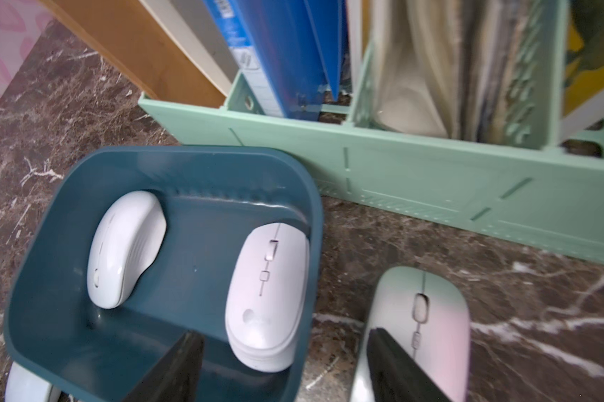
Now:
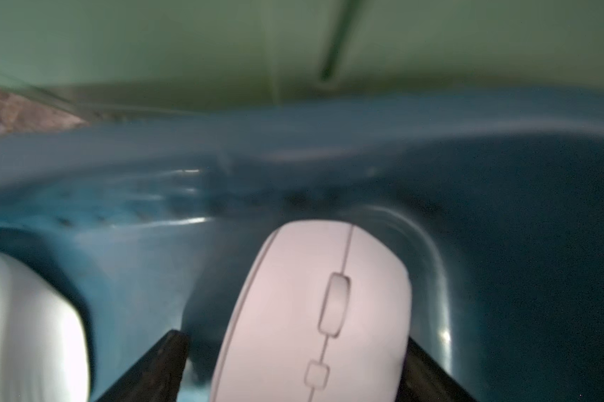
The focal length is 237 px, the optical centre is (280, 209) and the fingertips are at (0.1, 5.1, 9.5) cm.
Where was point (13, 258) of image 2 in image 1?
[156, 199]
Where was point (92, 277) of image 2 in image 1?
[177, 215]
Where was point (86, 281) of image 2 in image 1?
[173, 216]
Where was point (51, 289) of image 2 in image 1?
[162, 215]
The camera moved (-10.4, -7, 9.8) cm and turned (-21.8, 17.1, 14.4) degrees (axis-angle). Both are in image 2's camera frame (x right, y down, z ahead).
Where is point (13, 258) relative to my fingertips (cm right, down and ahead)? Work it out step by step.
Same point in image 1: (156, 199)
Lens distortion: small
With the camera's turn undone = (156, 199) rotated by (21.8, -17.1, -14.4) degrees = (18, 142)
Shift in y = 142 - 258 = -116 px
Pixels from centre = 142 - 209 = -67 px
Depth = (focal length * move down - pixels from centre * move ahead) / shift = (237 * (-7) - (-67) * 9.8) / (-116) = (-1659 - (-656.6)) / (-116) = -1002.4 / (-116) = 8.6 cm
Right of the camera = (x - centre x) * depth / focal length = (13 - 280) * 8.6 / 237 = -9.7 cm
Down from the camera = (y - centre y) * depth / focal length = (258 - 209) * 8.6 / 237 = 1.8 cm
From the fingertips = (right, down, depth) - fingertips = (-9.7, 1.8, 8.6) - (0.1, 5.1, 9.5) = (-9.8, -3.3, -0.9) cm
Would the fingertips close on that exact spot? no
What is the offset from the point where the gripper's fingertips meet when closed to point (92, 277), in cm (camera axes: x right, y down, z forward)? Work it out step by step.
Same point in image 1: (177, 215)
Lens distortion: small
With the camera's turn undone = (177, 215) rotated by (21.8, -17.1, -14.4) degrees = (62, 157)
Shift in y = 157 - 277 = -120 px
Pixels from centre = 157 - 209 = -52 px
Depth = (focal length * move down - pixels from centre * move ahead) / shift = (237 * (-7) - (-52) * 9.8) / (-120) = (-1659 - (-509.6)) / (-120) = -1149.4 / (-120) = 9.6 cm
Right of the camera = (x - centre x) * depth / focal length = (92 - 280) * 9.6 / 237 = -7.6 cm
Down from the camera = (y - centre y) * depth / focal length = (277 - 209) * 9.6 / 237 = 2.8 cm
From the fingertips = (right, down, depth) - fingertips = (-7.6, 2.8, 9.6) - (0.1, 5.1, 9.5) = (-7.7, -2.3, 0.1) cm
Would the fingertips close on that exact spot? no
